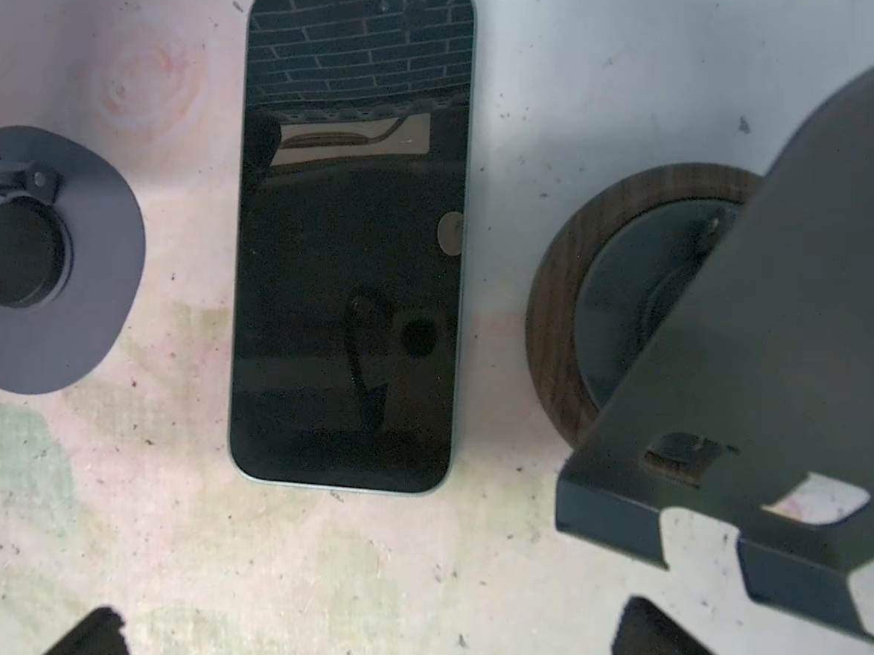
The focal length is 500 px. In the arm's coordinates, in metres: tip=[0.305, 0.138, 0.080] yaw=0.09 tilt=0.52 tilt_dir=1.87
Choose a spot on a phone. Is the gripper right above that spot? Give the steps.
Phone: at (358, 49)
Where the gripper would land: (382, 518)
Gap right in the image ≈ -0.007 m
Gap up in the image ≈ 0.137 m
Image right, in the arm's axes = (cos(yaw), sin(yaw)) = (cos(0.09), sin(0.09)) = (0.996, 0.090)
Image up, in the arm's axes = (-sin(yaw), cos(yaw)) = (-0.090, 0.996)
Move = gap right · image right + gap up · image up = -0.007 · (0.996, 0.090) + 0.137 · (-0.090, 0.996) = (-0.019, 0.136) m
Goal = tip + move = (0.305, 0.138) + (-0.019, 0.136) = (0.286, 0.274) m
Length of the move = √((-0.019)² + 0.136²) = 0.137 m
Lined up (within 0.02 m)? 0.137 ≥ 0.02, so no
